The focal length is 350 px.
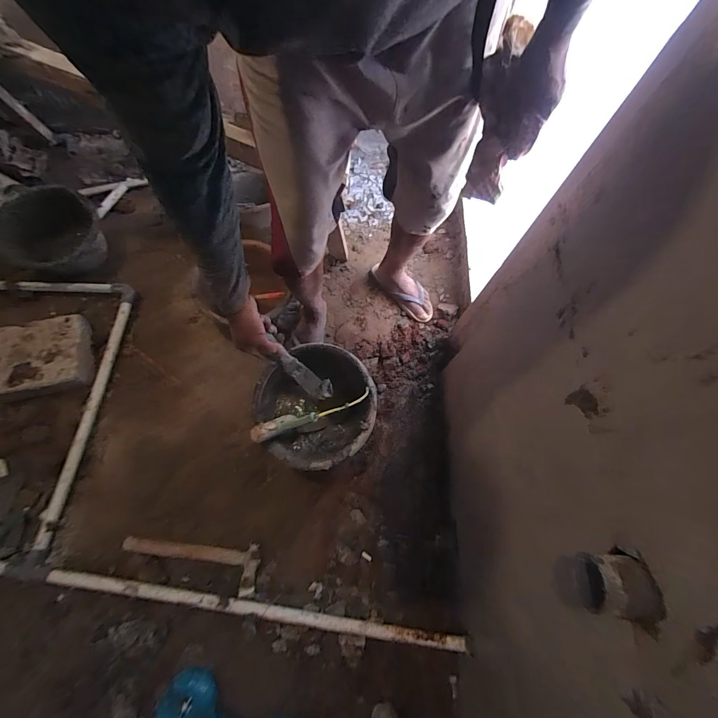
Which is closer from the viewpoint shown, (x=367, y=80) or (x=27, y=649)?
(x=367, y=80)

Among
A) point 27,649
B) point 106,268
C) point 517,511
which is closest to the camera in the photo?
point 517,511

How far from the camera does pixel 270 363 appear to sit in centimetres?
83.0

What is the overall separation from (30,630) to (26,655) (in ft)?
0.149

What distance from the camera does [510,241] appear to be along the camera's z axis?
99.5 cm

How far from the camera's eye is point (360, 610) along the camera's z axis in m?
0.831

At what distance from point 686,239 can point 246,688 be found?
43.03 inches

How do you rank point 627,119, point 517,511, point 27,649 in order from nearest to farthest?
1. point 627,119
2. point 517,511
3. point 27,649

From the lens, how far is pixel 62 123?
1319 mm

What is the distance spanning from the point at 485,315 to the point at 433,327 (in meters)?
0.287

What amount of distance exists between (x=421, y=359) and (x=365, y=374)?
0.332m

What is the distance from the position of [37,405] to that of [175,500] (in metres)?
0.534

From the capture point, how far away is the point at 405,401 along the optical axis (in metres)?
1.018

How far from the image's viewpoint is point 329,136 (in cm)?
54.0

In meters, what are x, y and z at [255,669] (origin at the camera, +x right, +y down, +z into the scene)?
(-0.233, 0.700, 0.797)

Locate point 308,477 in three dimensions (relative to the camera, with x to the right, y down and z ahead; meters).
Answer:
(-0.139, 0.326, 0.972)

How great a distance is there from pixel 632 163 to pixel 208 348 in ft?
3.405

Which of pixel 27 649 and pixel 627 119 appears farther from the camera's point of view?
pixel 27 649

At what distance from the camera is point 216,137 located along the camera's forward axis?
0.382 meters

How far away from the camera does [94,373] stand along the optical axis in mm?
996

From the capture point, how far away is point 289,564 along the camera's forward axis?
0.886 m

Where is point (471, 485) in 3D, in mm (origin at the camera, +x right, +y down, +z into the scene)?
(260, 293, 821)

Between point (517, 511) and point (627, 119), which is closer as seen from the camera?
point (627, 119)
